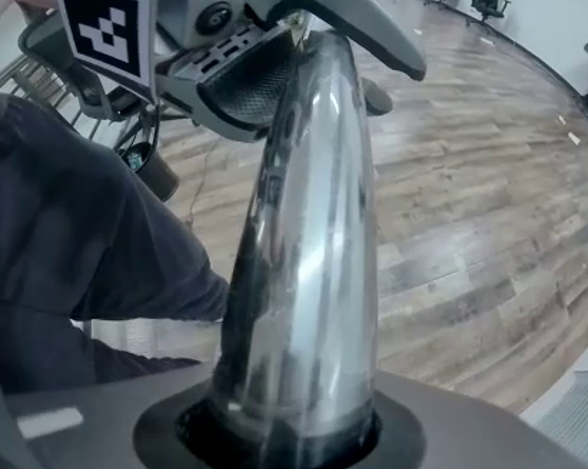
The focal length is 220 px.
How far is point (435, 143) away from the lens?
3.498 feet

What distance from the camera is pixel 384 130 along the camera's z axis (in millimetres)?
1130

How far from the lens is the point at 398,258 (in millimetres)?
808

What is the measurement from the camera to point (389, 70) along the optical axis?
145.9cm

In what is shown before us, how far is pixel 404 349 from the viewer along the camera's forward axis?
658mm

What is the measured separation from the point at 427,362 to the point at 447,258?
0.421 metres

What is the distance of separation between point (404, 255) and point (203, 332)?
2.772 ft

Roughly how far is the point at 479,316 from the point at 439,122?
1.146m

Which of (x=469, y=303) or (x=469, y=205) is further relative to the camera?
(x=469, y=205)

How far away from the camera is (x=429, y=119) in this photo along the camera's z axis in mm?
1165

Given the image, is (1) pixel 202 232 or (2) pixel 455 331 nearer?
(2) pixel 455 331

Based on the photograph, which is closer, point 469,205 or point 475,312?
point 475,312

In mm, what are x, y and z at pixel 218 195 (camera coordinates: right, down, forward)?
(-368, -195, 1020)

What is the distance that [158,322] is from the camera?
77.1 cm

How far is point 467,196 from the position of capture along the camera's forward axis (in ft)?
2.964

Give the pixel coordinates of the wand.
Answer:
(308, 279)

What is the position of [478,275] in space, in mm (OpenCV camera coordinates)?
(769, 154, 738)

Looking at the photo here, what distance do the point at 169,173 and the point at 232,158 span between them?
0.345 metres
